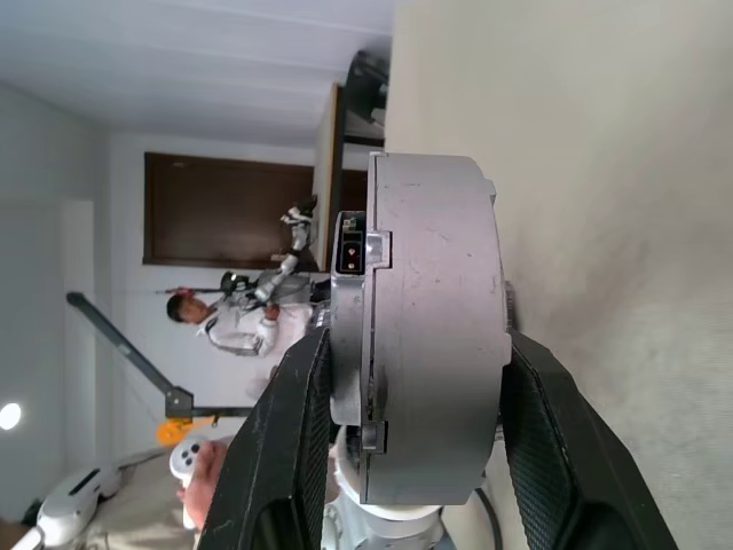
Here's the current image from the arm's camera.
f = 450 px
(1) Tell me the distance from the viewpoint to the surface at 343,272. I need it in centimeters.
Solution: around 9.5 centimeters
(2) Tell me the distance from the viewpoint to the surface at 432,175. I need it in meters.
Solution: around 0.099 meters
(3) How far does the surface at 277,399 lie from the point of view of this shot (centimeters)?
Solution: around 7.4 centimeters
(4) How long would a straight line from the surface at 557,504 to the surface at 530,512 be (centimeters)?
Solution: around 1.0 centimeters
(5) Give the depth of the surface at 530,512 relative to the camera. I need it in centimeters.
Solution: around 7.5 centimeters
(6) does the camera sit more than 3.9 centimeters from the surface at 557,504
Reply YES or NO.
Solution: YES
